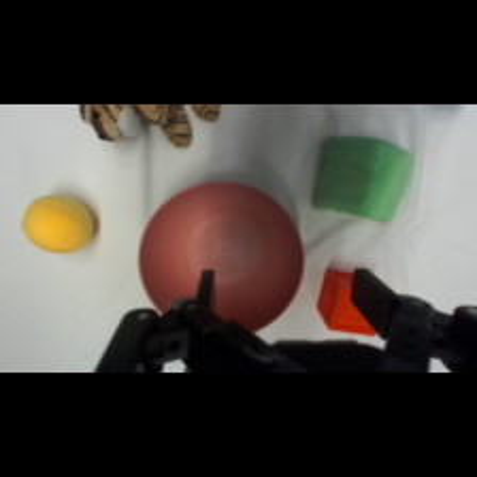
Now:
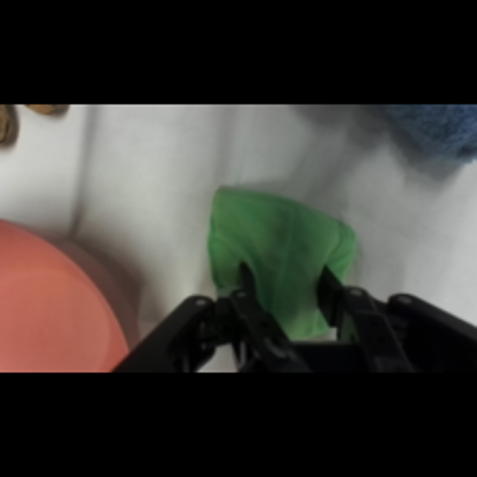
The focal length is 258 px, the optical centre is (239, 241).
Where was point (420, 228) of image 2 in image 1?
[439, 147]
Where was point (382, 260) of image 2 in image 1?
[416, 171]
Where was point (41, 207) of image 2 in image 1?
[211, 178]
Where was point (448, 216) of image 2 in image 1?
[456, 135]
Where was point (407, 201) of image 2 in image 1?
[430, 131]
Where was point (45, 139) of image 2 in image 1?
[207, 137]
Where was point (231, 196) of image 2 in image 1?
[326, 149]
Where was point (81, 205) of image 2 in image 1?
[234, 172]
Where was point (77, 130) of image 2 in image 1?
[225, 128]
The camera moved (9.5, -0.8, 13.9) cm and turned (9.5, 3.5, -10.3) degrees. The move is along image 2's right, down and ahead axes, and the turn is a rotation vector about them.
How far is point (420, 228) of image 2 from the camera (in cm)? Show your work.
Match in image 1: (439, 147)
Lens distortion: small
Corrected for the turn = (439, 147) rotated by (-9.5, -3.5, 10.3) degrees = (418, 228)
Disparity in x = 418 − 420 = -2 px, too small to triangulate
Estimated depth ≈ 18.3 cm
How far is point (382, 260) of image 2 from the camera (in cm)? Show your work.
Match in image 1: (416, 171)
Lens distortion: small
Corrected for the turn = (416, 171) rotated by (-9.5, -3.5, 10.3) degrees = (396, 246)
Disparity in x = 396 − 382 = 14 px
Pixels from centre = 396 − 239 = 157 px
Depth = (focal length × move right − pixels from centre × move ahead) ÷ disparity = (258 × 9.5 − 157 × 13.9) ÷ 14 = (2451 − 2182.3) ÷ 14 = 268.7 ÷ 14 = 19.2 cm
